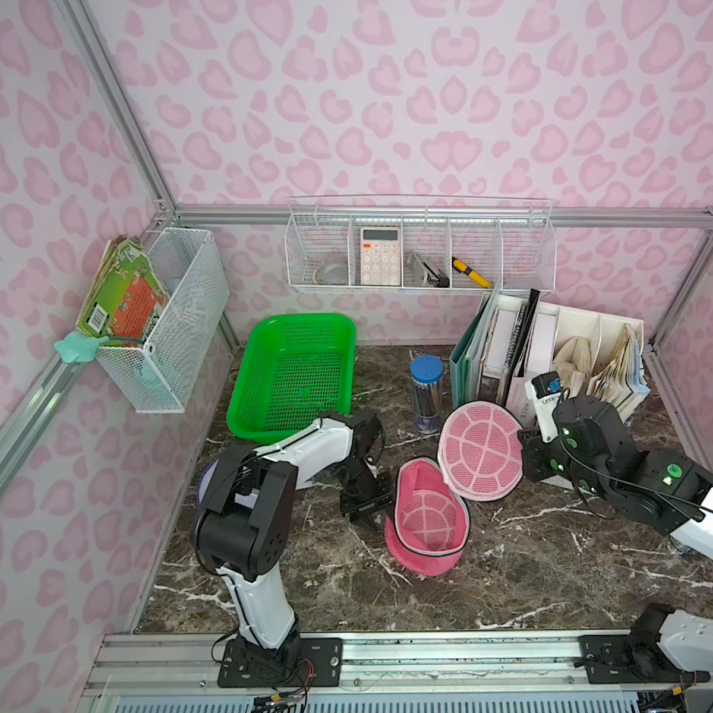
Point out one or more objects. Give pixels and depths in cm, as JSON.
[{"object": "clear tape roll", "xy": [330, 273], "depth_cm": 94.5}, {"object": "yellow black utility knife", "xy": [457, 264], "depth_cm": 100.6}, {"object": "blue lid pencil jar", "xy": [426, 371], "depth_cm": 90.6}, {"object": "white calculator", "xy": [379, 249], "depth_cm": 96.1}]
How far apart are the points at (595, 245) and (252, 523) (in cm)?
95.0
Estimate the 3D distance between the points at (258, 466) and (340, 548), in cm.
41.4
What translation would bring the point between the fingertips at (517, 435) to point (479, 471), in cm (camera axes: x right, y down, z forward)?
-5.6, 6.8, 4.4
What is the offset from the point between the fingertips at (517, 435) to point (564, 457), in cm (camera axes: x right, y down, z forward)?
3.0, 1.2, -14.3
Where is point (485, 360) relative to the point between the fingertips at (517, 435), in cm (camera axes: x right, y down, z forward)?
-3.4, -12.6, 12.8
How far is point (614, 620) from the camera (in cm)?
79.4
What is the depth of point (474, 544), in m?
0.879
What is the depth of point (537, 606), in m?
0.807
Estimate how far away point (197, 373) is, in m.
0.869
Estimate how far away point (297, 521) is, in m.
0.915
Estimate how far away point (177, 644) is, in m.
0.780
